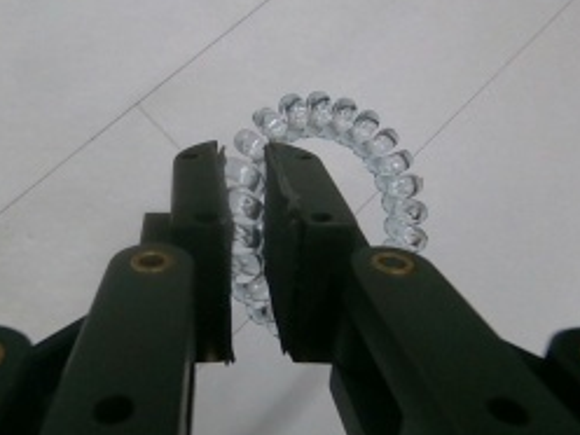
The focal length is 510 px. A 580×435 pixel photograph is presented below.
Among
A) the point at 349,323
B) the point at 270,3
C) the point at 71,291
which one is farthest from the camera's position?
the point at 270,3

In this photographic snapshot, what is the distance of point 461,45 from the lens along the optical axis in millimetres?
246

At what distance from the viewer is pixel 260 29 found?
0.726ft

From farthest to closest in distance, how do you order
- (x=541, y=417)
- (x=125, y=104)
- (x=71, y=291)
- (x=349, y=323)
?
(x=125, y=104) → (x=71, y=291) → (x=349, y=323) → (x=541, y=417)

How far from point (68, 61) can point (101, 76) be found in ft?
0.047

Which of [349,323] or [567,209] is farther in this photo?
[567,209]

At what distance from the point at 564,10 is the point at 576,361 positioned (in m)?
0.244

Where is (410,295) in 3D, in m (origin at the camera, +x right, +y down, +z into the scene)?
(0.017, 0.011, 0.076)

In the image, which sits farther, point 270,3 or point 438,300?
point 270,3

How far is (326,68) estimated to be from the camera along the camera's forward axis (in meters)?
0.225

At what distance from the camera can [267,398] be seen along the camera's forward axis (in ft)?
0.609

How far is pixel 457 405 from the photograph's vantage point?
5.7cm

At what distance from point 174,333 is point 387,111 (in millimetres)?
184

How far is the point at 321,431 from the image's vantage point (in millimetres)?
188

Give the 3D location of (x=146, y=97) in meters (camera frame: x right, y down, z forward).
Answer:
(-0.058, -0.049, 0.201)

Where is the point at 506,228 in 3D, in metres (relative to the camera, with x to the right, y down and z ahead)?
(0.089, 0.005, 0.230)

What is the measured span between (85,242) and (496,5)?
21.4 centimetres

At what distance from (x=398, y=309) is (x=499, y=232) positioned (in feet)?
0.565

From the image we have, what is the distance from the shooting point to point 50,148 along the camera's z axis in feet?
0.610

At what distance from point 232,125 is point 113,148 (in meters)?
0.049

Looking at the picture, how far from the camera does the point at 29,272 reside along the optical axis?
17.3 centimetres

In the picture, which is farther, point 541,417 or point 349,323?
point 349,323

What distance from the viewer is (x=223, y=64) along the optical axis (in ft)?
0.699
